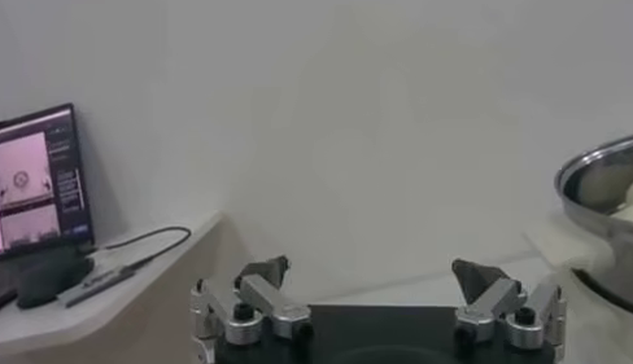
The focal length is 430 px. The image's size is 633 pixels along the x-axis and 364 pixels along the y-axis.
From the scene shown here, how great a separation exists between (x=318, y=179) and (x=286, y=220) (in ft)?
0.316

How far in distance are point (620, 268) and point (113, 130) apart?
784 millimetres

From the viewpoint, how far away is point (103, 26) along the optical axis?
2.478ft

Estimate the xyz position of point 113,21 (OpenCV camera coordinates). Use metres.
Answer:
(-0.347, -0.276, 0.750)

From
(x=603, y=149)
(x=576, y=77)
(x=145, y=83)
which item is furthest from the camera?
(x=145, y=83)

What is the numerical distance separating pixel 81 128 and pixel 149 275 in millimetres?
392

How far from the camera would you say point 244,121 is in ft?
2.433

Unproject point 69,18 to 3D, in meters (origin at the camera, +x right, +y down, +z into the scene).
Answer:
(-0.427, -0.284, 0.765)

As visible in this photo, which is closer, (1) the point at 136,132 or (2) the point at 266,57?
(2) the point at 266,57

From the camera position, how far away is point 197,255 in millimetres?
816

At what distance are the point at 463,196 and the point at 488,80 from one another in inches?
7.54

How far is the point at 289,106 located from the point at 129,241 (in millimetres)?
337

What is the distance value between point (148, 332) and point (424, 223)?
579 millimetres

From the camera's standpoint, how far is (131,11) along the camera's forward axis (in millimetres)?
739

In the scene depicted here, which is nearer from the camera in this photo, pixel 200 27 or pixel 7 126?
pixel 200 27

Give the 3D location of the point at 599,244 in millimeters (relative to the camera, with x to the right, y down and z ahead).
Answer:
(218, 48, 310)

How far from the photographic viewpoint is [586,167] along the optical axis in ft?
1.399

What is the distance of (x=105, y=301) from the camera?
1.633 ft

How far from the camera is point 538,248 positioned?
0.338 m

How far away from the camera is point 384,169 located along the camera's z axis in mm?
711

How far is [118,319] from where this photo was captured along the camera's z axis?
2.914 feet

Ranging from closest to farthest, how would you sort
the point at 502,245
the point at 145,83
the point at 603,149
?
the point at 603,149 < the point at 502,245 < the point at 145,83

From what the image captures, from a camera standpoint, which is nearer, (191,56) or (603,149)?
(603,149)
